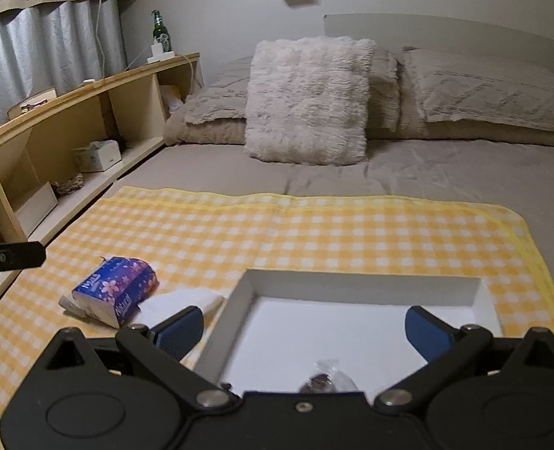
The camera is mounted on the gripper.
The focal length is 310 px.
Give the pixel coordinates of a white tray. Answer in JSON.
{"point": [233, 313]}
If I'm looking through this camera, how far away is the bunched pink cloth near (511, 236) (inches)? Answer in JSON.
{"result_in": null}
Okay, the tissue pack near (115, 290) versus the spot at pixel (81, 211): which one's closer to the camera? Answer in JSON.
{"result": "tissue pack near (115, 290)"}
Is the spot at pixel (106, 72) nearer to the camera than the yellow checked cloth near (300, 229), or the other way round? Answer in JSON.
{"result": "yellow checked cloth near (300, 229)"}
